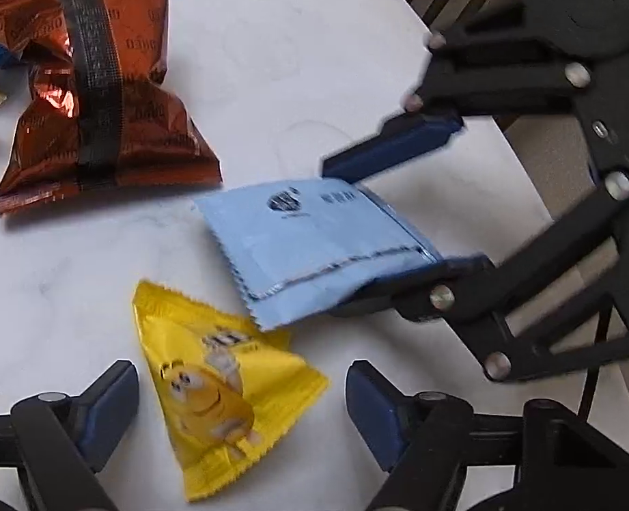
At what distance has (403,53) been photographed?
0.291 m

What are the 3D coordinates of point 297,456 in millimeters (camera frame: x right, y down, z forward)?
(-4, 68, 166)

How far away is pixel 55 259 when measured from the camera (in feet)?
0.540

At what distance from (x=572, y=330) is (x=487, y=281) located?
0.028 m

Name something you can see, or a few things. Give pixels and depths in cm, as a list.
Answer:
- white marble-patterned table (262, 20): 26.1 cm
- shiny copper-red biscuit bag (104, 101): 14.8 cm
- crinkled yellow candy pouch (221, 395): 13.2 cm

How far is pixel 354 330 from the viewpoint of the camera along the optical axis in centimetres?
19.6

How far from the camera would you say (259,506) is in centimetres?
15.4

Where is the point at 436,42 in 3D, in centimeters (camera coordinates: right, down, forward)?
(4.5, -7.5, 16.8)

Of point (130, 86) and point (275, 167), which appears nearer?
point (130, 86)

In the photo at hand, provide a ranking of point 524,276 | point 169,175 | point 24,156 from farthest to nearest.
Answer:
point 169,175
point 24,156
point 524,276

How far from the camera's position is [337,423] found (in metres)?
0.176

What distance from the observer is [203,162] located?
0.194 m

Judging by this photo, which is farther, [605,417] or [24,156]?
[605,417]

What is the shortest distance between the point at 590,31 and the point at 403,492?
14.3 centimetres

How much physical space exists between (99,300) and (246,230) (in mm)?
57

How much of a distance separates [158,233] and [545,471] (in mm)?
154

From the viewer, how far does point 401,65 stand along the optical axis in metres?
0.284

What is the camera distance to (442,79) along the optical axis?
16.4 centimetres
